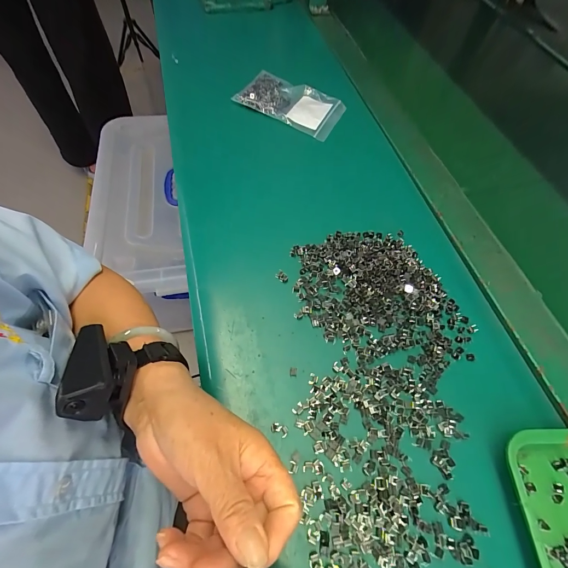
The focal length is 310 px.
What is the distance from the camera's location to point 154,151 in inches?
35.01

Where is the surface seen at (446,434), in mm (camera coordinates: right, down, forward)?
(135, 125, 259)

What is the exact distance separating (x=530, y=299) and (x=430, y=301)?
0.11m

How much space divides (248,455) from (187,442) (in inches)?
1.55

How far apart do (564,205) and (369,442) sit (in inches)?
16.49

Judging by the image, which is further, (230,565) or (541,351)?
(541,351)

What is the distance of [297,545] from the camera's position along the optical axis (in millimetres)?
218

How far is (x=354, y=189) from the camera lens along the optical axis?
24.82 inches

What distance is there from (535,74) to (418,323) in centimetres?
107.2

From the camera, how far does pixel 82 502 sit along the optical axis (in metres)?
0.21

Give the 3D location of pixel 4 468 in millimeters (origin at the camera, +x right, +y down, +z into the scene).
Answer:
(-149, 99, 167)

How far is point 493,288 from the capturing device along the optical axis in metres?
0.33

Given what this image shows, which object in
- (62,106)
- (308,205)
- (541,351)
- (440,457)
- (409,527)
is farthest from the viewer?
(62,106)

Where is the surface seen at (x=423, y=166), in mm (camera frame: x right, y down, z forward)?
(210, -177, 468)

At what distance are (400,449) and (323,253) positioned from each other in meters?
0.19

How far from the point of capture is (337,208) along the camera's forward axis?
0.70 meters

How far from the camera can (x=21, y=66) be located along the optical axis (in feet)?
3.49

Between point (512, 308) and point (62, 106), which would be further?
point (62, 106)

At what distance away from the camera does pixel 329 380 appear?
27.3 cm

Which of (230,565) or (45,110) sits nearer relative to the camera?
(230,565)

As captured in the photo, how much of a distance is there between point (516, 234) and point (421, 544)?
403 mm

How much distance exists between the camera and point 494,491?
0.785 feet

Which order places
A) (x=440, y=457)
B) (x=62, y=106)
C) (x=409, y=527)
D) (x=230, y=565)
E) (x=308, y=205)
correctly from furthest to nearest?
(x=62, y=106) > (x=308, y=205) > (x=440, y=457) > (x=409, y=527) > (x=230, y=565)
